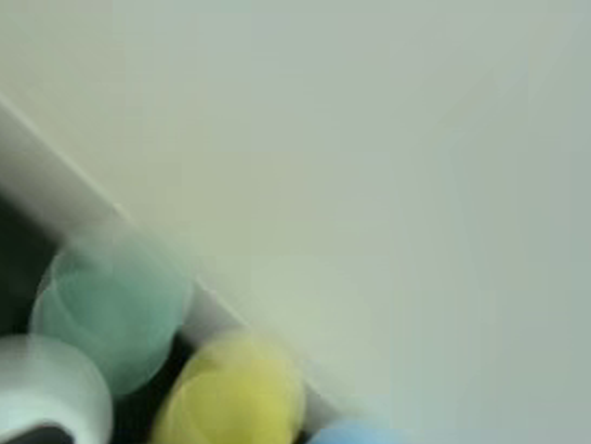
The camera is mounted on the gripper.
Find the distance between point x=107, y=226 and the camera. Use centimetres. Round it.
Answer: It's roughly 45 cm from the lens.
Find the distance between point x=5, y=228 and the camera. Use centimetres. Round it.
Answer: It's roughly 48 cm from the lens.
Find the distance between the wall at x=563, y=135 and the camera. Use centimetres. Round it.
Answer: It's roughly 29 cm from the lens.
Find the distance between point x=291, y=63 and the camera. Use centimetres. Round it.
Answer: It's roughly 33 cm from the lens.
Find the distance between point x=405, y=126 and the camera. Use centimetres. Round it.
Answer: It's roughly 32 cm from the lens.
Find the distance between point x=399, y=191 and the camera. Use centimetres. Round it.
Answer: It's roughly 34 cm from the lens.
